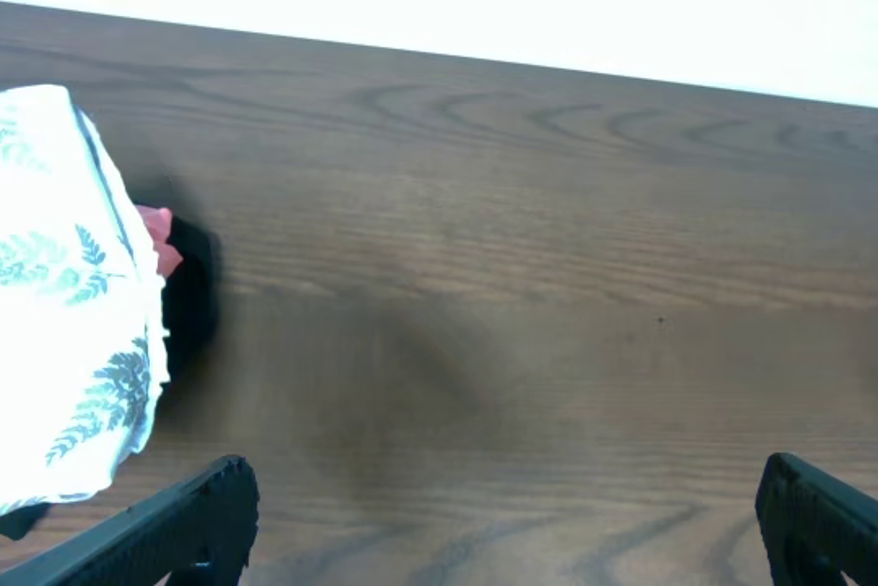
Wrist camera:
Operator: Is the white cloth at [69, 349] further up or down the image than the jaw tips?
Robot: up
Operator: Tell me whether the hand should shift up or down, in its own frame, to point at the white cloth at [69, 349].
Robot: down
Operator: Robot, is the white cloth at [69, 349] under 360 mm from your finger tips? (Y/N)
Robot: Y
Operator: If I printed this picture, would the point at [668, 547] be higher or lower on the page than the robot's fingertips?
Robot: lower
